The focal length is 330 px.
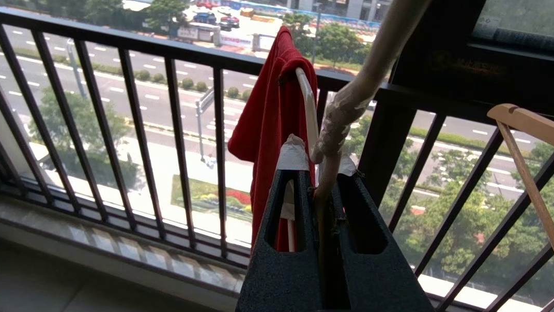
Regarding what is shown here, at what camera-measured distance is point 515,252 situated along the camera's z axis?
936mm

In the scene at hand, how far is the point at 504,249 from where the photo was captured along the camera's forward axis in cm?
94.2

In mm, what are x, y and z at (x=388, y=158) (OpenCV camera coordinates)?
(287, 6, 852)

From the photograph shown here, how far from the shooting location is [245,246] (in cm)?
128.6

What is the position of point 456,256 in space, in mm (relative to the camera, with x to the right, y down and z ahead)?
(562, 314, 1017)

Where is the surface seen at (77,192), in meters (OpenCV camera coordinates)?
(-0.847, 0.157, 1.425)

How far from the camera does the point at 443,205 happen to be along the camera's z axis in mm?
911

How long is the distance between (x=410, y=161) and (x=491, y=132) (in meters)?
0.196

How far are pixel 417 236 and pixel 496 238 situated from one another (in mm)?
211

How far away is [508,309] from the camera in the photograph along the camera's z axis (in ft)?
3.543

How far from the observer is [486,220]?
894mm

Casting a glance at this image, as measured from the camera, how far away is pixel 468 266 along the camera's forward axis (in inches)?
40.25

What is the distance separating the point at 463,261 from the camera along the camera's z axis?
1.019 meters

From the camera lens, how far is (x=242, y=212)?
1172 mm
